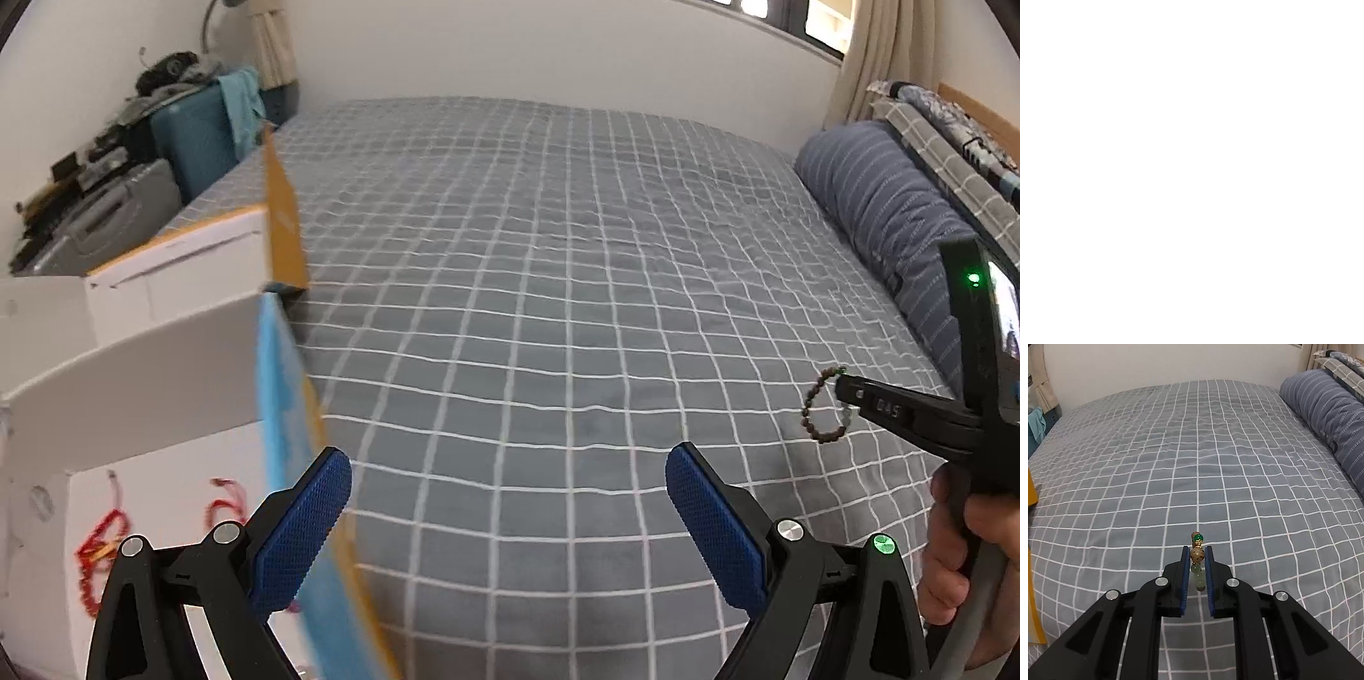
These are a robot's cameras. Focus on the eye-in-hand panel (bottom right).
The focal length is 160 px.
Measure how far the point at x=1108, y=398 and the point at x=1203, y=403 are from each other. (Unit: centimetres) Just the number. 59
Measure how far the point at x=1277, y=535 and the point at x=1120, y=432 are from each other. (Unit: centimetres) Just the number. 56
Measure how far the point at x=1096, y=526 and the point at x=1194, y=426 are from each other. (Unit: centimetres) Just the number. 40
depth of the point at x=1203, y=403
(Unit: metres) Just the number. 0.56
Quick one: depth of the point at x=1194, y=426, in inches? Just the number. 18
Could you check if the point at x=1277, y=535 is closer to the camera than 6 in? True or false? False
